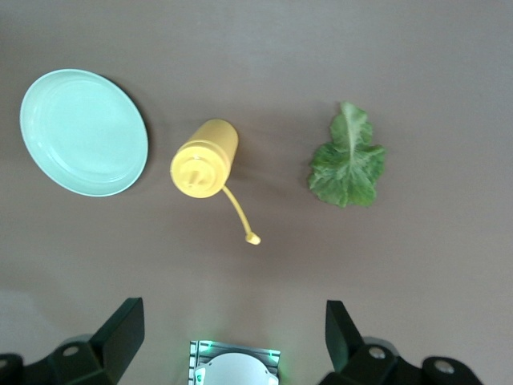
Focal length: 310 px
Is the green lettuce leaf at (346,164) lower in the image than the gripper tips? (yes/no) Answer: no
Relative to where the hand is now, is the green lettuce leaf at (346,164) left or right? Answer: right
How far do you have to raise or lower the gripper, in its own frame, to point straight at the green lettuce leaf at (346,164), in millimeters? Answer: 68 up
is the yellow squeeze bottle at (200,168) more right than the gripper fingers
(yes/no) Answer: no
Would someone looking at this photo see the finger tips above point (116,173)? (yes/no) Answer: no
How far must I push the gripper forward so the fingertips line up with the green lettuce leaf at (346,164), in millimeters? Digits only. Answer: 325
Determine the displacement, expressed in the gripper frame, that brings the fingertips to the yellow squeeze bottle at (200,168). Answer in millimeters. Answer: 49 left, 67 up, 179 forward
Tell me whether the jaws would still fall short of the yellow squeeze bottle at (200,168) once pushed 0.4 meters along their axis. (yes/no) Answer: no
